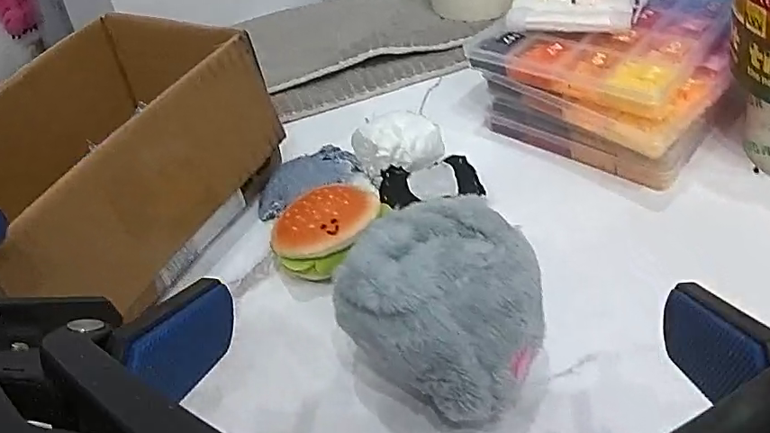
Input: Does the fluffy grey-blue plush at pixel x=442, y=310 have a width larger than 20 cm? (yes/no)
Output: no
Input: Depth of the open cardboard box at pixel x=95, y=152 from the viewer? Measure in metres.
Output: 0.286 m
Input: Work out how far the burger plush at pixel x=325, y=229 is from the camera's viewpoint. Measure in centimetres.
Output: 32.1 cm
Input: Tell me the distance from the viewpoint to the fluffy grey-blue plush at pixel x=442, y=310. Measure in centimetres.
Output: 23.1 cm
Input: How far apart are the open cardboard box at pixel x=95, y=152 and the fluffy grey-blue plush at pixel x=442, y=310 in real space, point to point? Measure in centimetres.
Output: 18.1 cm
